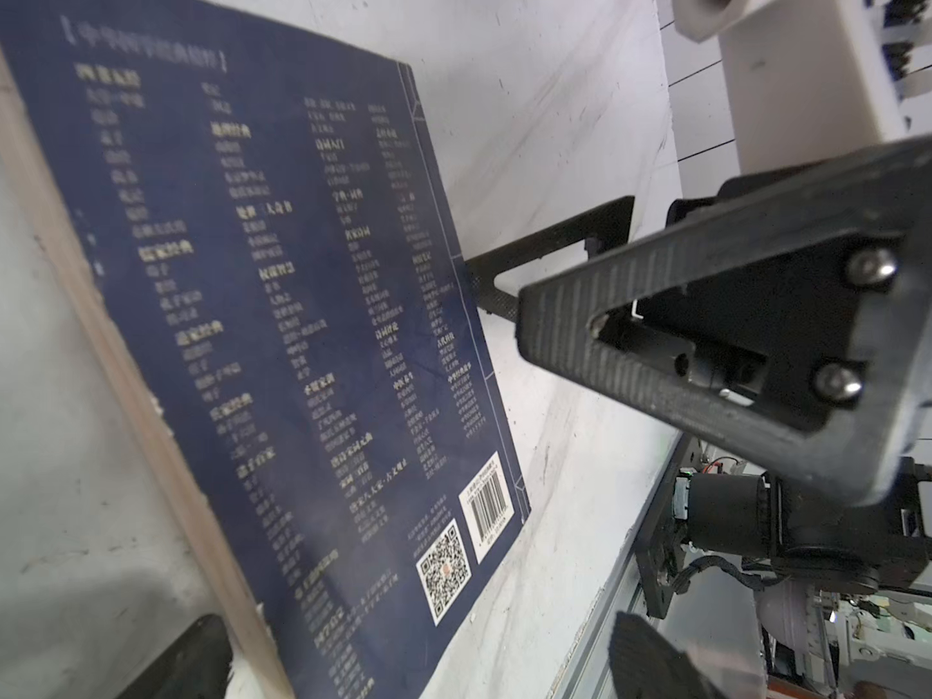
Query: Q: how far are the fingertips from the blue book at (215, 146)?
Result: 0.109 m
